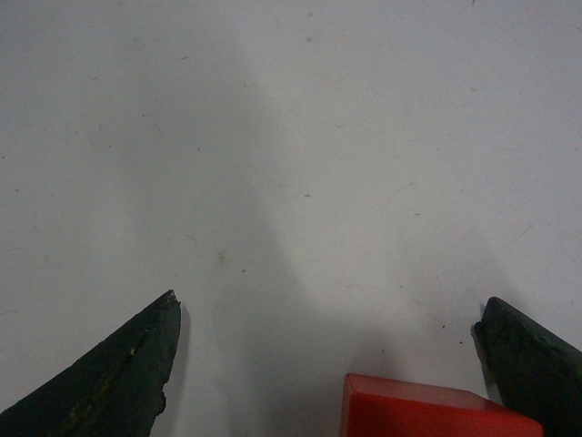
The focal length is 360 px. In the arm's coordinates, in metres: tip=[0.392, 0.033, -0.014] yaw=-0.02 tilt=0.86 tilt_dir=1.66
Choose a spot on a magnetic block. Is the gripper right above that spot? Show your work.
Magnetic block: pixel (436, 410)
Spot straight below the gripper: (330, 310)
Error right in the image ≈ 0.021 m
Error up in the image ≈ -0.022 m
Image right, in the arm's axes = (cos(yaw), sin(yaw)) = (cos(-0.02), sin(-0.02)) = (1.000, -0.020)
Image up, in the arm's axes = (-sin(yaw), cos(yaw)) = (0.020, 1.000)
Move = error right * image right + error up * image up = 0.021 * (1.000, -0.020) + (-0.022) * (0.020, 1.000) = (0.021, -0.022) m
Goal = tip + move = (0.392, 0.033) + (0.021, -0.022) = (0.413, 0.011) m
Length of the move = sqrt(0.021^2 + (-0.022)^2) = 0.030 m
Lined up (within 0.02 m)? 0.030 >= 0.02, so no
